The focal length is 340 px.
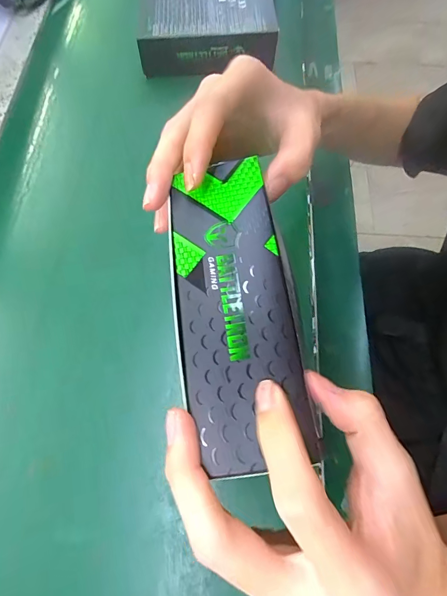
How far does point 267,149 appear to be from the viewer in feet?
0.906

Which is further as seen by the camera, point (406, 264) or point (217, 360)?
point (406, 264)

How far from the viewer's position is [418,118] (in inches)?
13.67

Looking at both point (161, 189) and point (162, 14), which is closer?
point (161, 189)

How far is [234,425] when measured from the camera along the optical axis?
0.503 ft

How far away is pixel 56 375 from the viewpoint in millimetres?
348

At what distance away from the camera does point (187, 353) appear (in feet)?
0.540

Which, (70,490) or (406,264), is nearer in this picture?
(70,490)

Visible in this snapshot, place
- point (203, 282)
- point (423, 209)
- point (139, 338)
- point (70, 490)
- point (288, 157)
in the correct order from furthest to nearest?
point (423, 209)
point (139, 338)
point (70, 490)
point (288, 157)
point (203, 282)

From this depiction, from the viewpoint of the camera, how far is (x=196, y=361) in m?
0.162

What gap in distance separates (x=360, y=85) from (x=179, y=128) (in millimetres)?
1680

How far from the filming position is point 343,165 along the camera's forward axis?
1.294 feet

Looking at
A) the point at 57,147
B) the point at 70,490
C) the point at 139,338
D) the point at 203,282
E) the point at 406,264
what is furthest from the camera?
the point at 406,264

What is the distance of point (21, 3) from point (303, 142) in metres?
0.596

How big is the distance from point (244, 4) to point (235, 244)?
0.458m

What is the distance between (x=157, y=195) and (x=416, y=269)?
0.423 metres

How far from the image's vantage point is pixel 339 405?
0.531 ft

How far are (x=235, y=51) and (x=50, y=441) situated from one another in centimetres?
51.0

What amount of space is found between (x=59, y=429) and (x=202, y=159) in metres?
0.291

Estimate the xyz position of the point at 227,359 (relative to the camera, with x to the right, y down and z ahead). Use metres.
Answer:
(0.002, 0.028, 0.162)

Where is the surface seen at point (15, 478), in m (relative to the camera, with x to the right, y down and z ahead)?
(-0.187, 0.161, 0.315)

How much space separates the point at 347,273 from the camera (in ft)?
1.233

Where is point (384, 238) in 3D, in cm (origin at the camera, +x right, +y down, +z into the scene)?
(57.2, -21.6, 122.8)
